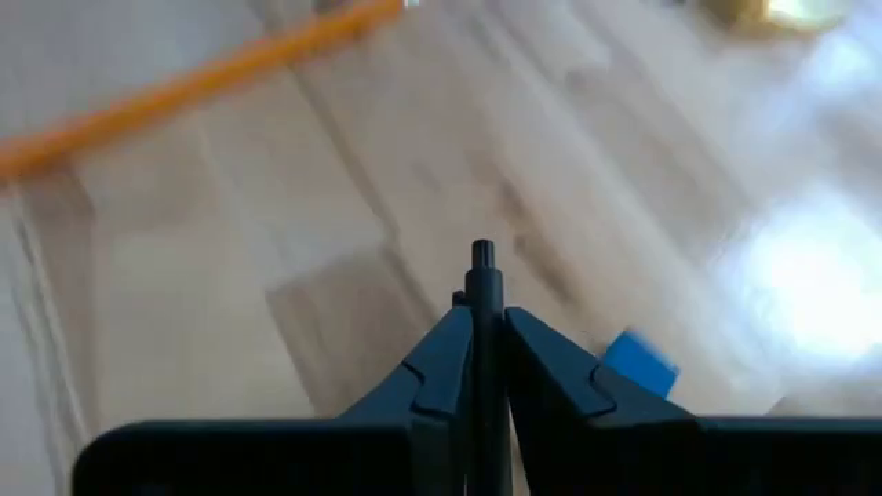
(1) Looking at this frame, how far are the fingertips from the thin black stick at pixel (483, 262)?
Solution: 0.017 meters
